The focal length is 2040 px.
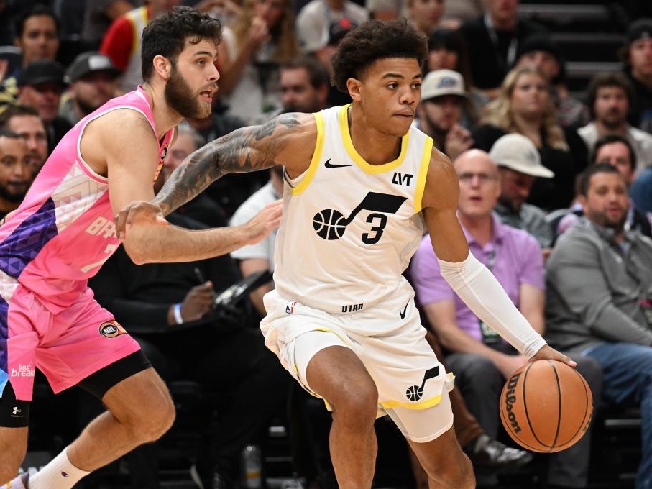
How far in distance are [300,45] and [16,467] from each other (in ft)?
36.8

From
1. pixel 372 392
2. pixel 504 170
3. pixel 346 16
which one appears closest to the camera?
pixel 372 392

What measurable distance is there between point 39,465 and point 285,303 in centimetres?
335

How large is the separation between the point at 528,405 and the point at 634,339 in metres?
4.39

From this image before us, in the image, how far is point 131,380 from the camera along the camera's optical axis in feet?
31.2

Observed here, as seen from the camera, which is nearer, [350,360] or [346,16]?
[350,360]

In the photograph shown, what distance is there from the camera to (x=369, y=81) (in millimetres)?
9017

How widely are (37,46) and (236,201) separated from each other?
2.74 m

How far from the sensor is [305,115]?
30.1 feet

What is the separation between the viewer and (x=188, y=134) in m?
14.5

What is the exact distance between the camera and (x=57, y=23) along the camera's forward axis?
17.8 m

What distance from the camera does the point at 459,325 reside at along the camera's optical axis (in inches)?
524

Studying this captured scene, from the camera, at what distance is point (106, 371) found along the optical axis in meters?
9.47

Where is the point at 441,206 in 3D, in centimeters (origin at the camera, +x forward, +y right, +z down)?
(918, 52, -17)

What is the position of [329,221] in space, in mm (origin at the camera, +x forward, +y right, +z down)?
(8979, 16, -103)

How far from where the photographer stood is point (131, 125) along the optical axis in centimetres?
852

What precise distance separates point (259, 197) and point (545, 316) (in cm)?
214

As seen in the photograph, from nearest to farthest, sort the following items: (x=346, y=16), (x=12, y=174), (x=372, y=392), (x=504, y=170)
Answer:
(x=372, y=392), (x=12, y=174), (x=504, y=170), (x=346, y=16)

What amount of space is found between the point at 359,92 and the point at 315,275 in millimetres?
844

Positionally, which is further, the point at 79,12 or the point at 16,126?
the point at 79,12

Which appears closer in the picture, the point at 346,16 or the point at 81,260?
the point at 81,260

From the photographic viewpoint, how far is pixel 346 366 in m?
8.44

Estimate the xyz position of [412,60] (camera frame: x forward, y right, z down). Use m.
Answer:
(9.02, 0.38, -0.81)
